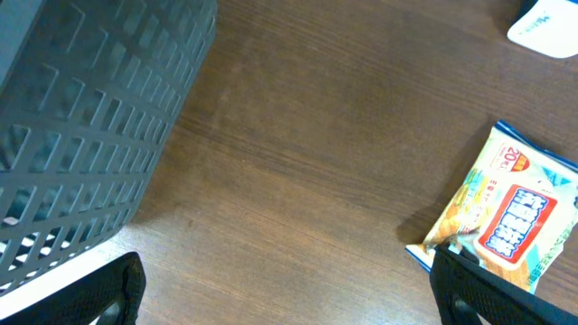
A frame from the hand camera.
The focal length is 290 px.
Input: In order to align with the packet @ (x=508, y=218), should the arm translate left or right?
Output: It's right for the packet @ (x=508, y=218).
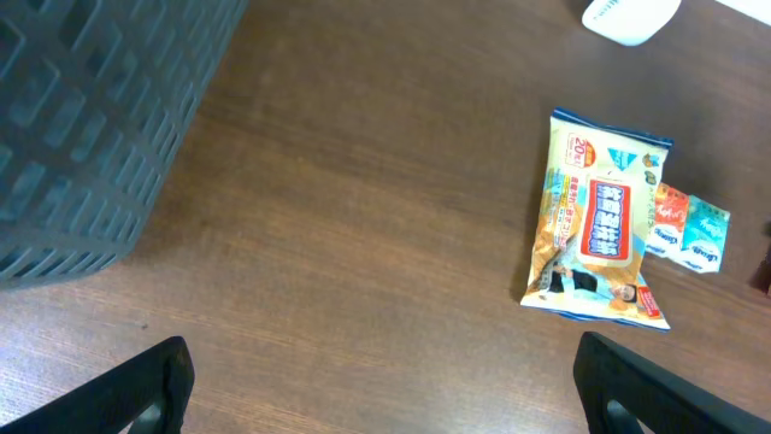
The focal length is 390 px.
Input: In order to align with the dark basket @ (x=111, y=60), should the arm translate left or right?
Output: It's left for the dark basket @ (x=111, y=60).
